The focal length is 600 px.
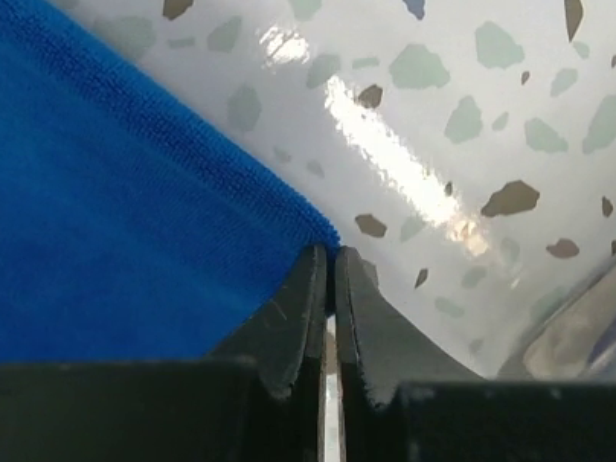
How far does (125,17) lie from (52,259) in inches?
3.77

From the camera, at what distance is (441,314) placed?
0.26 m

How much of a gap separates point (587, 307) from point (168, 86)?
0.625ft

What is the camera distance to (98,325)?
0.788 feet

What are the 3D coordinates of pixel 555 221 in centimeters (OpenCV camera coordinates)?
(10.5, -0.4, 25.0)

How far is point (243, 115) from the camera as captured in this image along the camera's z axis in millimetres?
236

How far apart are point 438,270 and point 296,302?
0.522 feet

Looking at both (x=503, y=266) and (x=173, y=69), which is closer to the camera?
(x=173, y=69)

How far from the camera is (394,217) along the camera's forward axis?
0.813 feet

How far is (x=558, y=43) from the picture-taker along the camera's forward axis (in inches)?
9.15

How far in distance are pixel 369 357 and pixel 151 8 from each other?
19.0 cm

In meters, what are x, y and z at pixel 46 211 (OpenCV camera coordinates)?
(-0.095, -0.007, 0.223)

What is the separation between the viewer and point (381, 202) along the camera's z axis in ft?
0.81

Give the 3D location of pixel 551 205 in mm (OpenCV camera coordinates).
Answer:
(103, -11, 248)

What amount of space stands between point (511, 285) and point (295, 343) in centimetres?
19.1

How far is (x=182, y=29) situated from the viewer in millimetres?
228

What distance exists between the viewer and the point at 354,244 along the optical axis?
250mm

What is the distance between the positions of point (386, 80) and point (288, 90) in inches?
1.54

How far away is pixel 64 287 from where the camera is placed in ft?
0.77

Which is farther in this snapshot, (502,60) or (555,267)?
(555,267)
